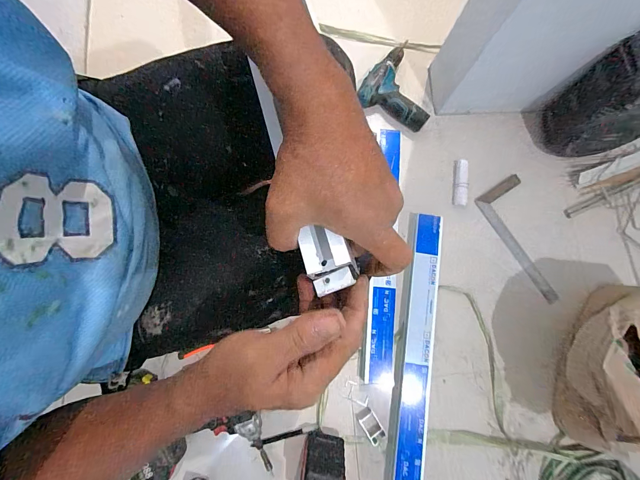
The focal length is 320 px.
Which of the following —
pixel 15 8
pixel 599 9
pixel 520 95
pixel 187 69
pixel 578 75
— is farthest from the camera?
pixel 520 95

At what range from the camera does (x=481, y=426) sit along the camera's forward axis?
2.289ft

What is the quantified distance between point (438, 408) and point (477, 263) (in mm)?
336

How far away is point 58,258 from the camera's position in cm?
22.5

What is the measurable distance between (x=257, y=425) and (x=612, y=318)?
0.65 metres

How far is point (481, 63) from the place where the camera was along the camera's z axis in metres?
0.69

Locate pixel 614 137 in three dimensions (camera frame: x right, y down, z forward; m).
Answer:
(0.667, -0.232, 0.736)

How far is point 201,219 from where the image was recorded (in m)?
0.39

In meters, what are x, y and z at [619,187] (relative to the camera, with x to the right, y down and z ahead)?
(0.745, -0.132, 0.806)

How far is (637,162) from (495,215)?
1.294 ft

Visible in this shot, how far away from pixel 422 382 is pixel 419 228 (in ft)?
1.11

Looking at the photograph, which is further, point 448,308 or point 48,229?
point 448,308

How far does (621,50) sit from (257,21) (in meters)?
0.77

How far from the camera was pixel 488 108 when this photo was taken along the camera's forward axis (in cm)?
82.1

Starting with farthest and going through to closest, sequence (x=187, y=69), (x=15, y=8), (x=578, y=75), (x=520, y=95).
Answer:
1. (x=520, y=95)
2. (x=578, y=75)
3. (x=187, y=69)
4. (x=15, y=8)

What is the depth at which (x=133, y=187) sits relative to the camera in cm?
31.1

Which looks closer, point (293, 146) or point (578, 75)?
point (293, 146)

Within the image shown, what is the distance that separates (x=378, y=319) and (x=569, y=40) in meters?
0.66

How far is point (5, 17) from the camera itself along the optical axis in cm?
19.3

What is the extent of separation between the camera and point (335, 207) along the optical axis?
0.22m

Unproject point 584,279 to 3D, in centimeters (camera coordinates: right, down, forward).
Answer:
(61.6, 9.1, 75.8)

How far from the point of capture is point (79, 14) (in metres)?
0.88
